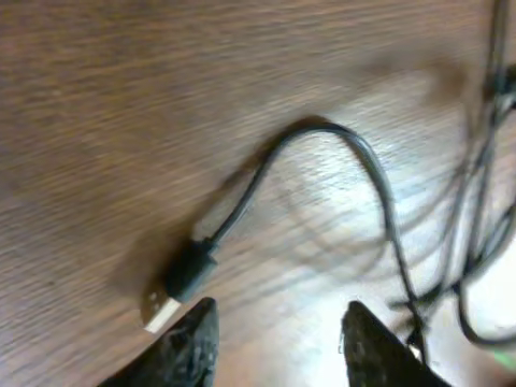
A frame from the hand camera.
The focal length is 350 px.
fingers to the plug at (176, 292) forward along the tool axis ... 1.7 centimetres.
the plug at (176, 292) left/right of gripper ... Left.
